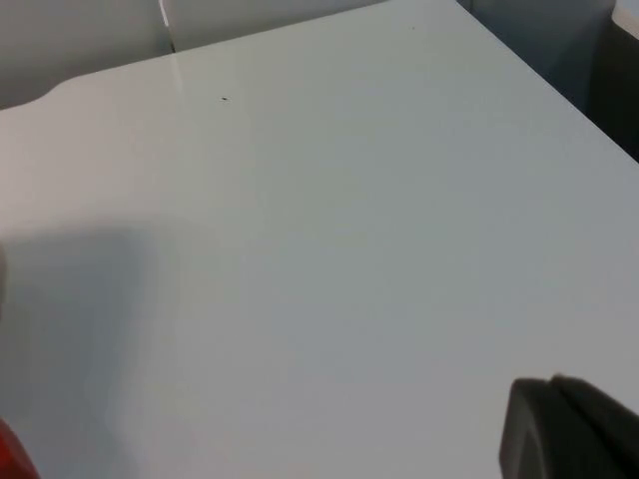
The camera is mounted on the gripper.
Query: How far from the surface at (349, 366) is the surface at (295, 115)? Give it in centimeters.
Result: 31.6 cm.
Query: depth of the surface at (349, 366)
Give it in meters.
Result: 0.447 m.
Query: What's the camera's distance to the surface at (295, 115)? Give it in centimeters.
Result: 65.4 cm.
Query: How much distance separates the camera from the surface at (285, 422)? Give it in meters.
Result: 0.422 m.
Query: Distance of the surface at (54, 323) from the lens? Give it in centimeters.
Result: 49.1 cm.
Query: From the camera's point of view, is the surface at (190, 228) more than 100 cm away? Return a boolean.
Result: False
